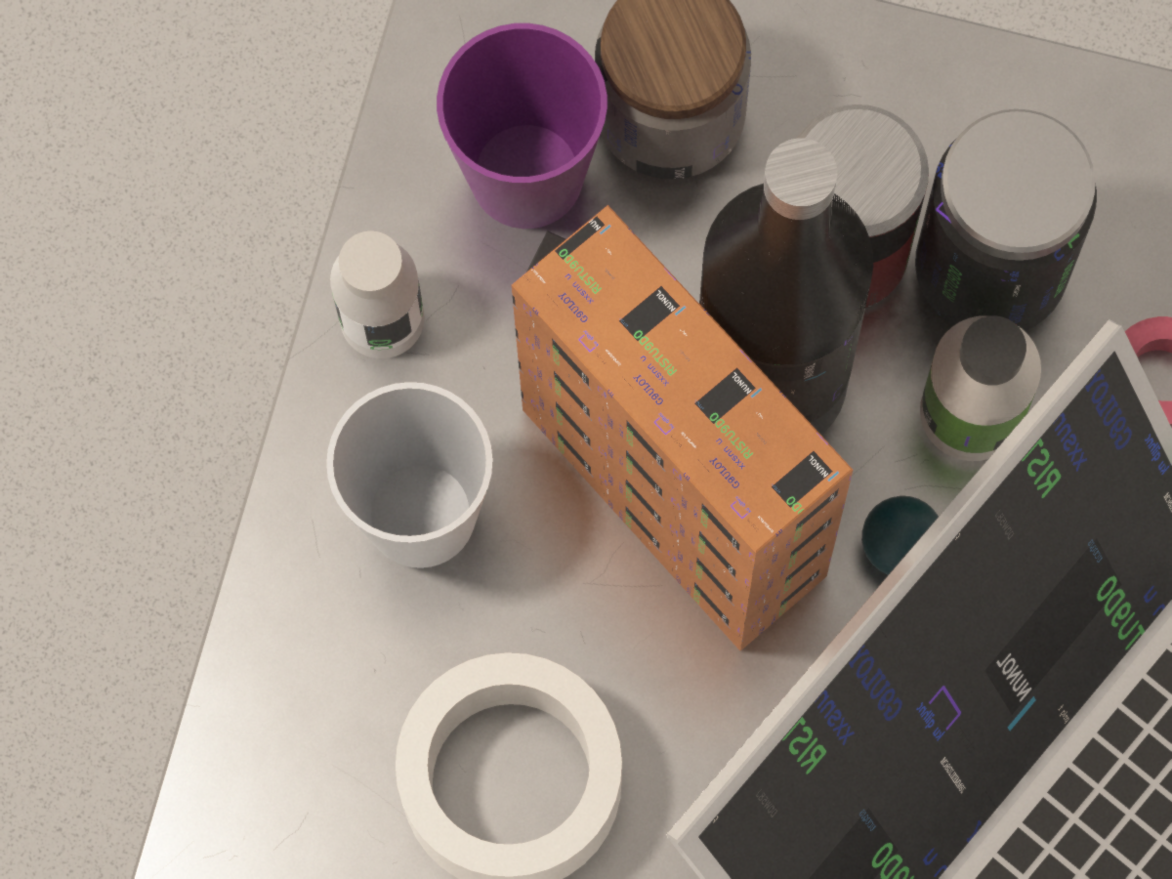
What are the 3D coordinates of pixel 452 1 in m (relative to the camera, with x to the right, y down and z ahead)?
(-0.068, -0.224, 1.825)

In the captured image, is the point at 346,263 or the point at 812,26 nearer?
the point at 346,263

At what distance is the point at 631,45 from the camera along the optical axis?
67.56 inches

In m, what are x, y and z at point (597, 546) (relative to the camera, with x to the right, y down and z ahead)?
(0.005, 0.052, 1.748)

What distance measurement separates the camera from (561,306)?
1570mm

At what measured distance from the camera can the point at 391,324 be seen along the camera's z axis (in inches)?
67.92

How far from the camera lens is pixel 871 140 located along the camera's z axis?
5.491 ft

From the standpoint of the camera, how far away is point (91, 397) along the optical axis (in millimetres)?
2590

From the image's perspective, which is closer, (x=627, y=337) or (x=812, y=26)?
(x=627, y=337)

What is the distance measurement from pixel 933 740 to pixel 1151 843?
13.7 cm

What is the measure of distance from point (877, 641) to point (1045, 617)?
0.385ft

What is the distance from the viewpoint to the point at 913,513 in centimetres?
171.2

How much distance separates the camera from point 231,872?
1.706 m

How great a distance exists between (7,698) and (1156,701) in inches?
42.08

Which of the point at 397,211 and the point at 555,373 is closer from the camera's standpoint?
the point at 555,373

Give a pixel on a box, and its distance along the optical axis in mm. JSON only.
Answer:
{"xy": [677, 428], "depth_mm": 1554}

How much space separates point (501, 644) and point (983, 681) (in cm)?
24.4

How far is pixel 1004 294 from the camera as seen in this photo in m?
1.703

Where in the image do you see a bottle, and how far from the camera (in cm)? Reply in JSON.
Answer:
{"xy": [792, 278], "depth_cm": 154.8}
